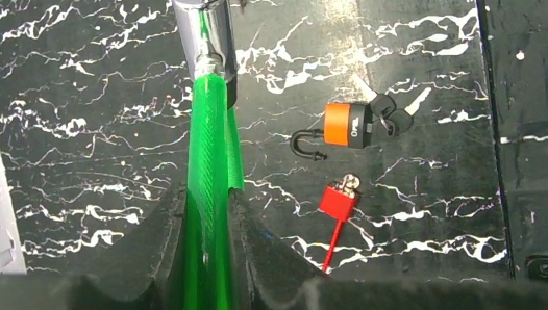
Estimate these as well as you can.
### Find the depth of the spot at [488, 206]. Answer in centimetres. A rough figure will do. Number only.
47

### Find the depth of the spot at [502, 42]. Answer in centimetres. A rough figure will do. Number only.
44

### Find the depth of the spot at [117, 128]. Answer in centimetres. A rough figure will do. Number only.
60

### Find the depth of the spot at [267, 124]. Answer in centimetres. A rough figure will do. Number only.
53

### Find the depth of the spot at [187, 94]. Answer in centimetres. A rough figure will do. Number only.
56

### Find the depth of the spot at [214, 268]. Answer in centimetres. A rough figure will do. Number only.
12

